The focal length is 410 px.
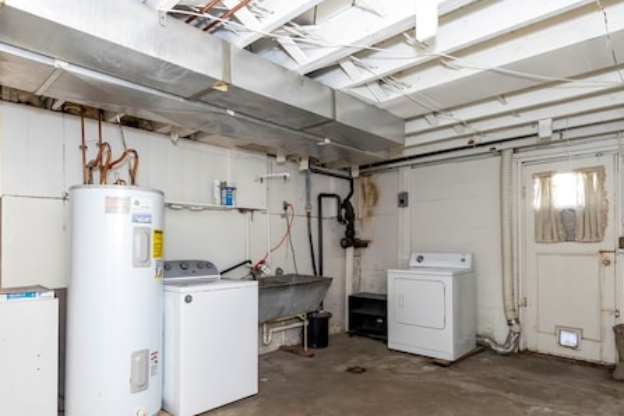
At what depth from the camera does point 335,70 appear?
126 inches

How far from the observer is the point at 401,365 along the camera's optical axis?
4035mm

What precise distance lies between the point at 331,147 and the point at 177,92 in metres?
1.76

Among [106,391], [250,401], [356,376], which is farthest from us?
[356,376]

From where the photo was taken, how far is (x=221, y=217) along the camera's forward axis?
14.0ft

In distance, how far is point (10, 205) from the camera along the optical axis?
2.87 metres

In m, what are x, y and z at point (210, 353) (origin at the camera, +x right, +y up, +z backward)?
(-0.74, -1.06, -2.85)

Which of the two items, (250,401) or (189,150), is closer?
(250,401)

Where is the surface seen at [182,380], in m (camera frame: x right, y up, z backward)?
(-0.90, -1.19, -2.69)

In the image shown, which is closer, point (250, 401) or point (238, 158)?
point (250, 401)

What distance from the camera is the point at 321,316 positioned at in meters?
4.75

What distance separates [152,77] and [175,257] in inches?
75.8

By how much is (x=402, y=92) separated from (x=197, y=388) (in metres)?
2.73

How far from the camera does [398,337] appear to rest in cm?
456

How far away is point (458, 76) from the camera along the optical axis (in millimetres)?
3005

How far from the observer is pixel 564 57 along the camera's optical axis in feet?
8.86

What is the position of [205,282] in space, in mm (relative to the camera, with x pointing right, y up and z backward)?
(-846, -600, -3175)

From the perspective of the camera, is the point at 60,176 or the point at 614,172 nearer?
the point at 60,176

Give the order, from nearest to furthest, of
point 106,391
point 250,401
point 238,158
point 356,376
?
1. point 106,391
2. point 250,401
3. point 356,376
4. point 238,158

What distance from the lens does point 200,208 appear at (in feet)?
13.2

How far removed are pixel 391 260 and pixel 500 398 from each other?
2560mm

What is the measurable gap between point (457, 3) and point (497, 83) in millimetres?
1155

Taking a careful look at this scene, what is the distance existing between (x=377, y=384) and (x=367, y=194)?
9.89 ft
